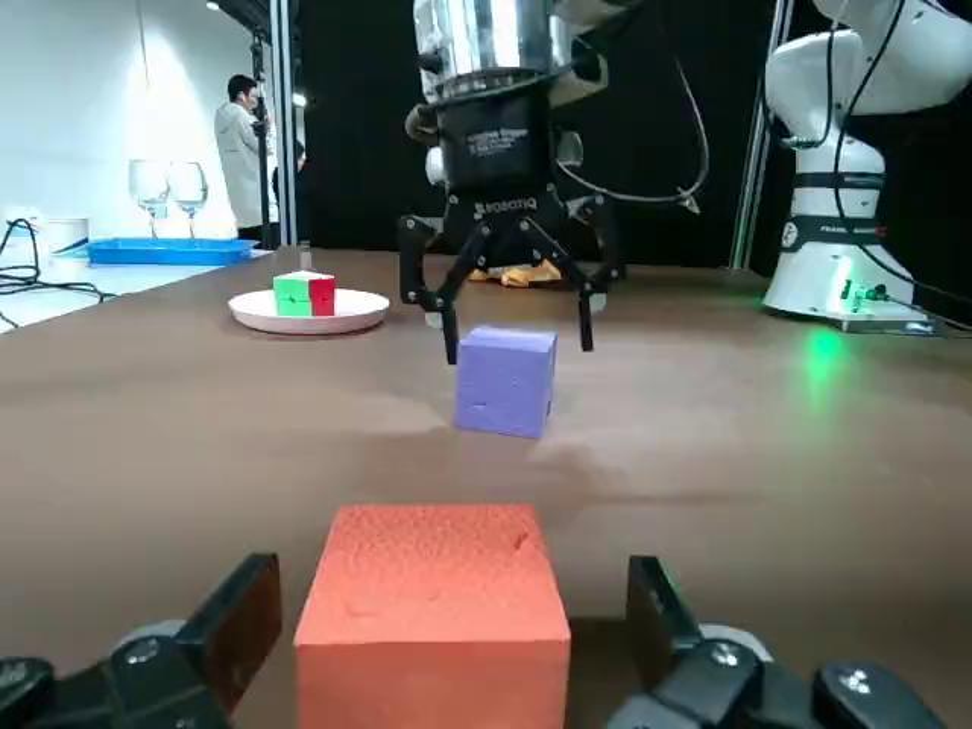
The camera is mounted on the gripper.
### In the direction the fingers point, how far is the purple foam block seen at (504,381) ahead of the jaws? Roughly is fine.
~24 centimetres

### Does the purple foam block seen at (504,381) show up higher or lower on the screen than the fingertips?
higher

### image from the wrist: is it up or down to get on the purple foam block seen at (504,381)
up

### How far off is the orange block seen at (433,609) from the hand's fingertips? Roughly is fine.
~2 centimetres

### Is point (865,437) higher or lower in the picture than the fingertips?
higher

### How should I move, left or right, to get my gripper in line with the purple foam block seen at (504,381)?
right

